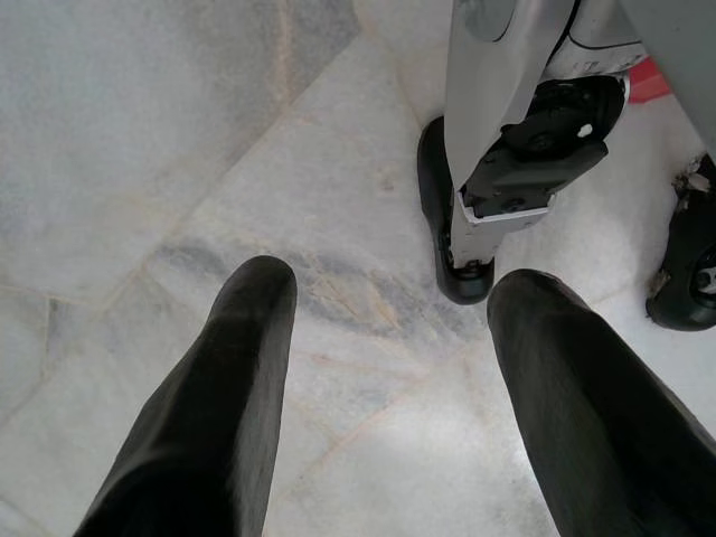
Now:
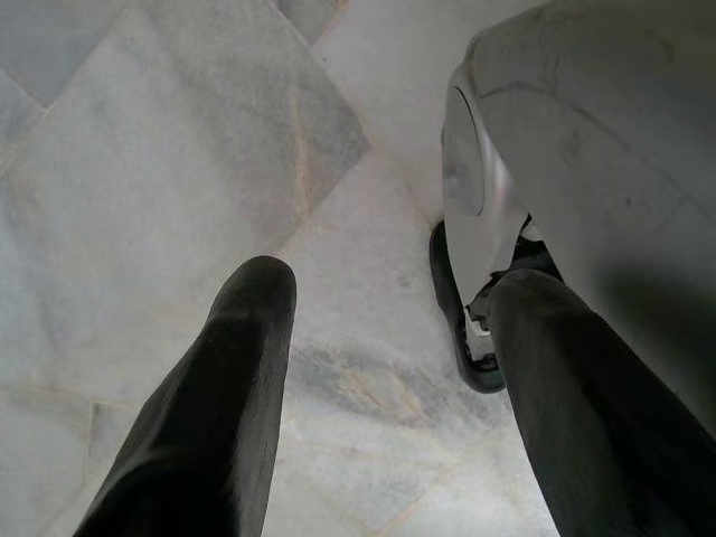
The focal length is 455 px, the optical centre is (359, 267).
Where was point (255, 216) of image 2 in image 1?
[229, 102]
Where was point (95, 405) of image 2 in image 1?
[52, 301]
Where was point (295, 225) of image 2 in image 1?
[274, 115]
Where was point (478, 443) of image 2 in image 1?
[450, 356]
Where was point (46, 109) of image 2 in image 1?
out of view
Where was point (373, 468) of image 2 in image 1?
[343, 376]
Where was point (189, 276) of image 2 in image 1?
[154, 166]
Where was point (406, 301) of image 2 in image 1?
[389, 206]
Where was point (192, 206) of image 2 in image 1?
[159, 86]
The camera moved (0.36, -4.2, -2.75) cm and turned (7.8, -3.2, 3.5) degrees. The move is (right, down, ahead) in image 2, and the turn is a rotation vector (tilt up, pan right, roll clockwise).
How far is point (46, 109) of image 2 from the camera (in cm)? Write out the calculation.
Match in image 1: out of view, so can't triangulate
Depth: about 56.3 cm
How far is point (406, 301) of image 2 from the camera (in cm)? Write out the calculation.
Match in image 1: (389, 206)
Lens distortion: small
Corrected for the turn = (389, 206) rotated by (-7.8, 3.2, -3.5) degrees = (412, 266)
Shift in y = 266 - 301 = -35 px
Pixels from centre = 266 - 267 = -1 px
Depth = (focal length * move down - pixels from centre * move ahead) / shift = (455 * (-4.2) - (-1) * (-2.75)) / (-35) = (-1911 - 2.75) / (-35) = -1913.75 / (-35) = 54.7 cm
